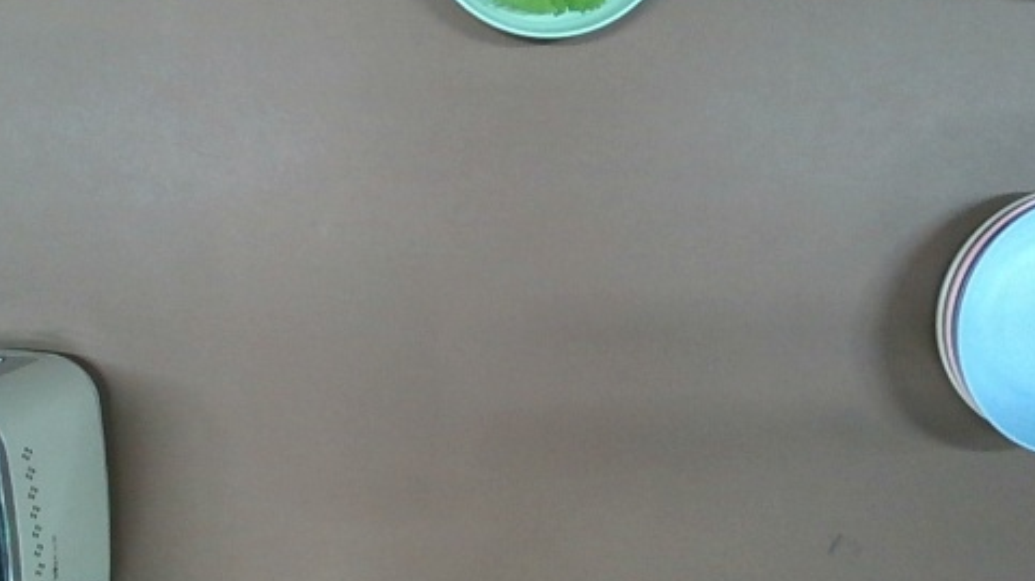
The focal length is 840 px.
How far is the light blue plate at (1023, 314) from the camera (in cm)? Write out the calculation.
Real size ≈ 17.9 cm
Edge pixels: (1022, 214), (1022, 446)
Size in pixels = 446 - 214 = 232 px
Depth = focal length × real size / size in pixels = 840 × 17.9 / 232 = 64.8 cm
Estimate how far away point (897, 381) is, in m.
0.675
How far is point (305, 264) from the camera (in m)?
0.667
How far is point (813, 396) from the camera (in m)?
0.677
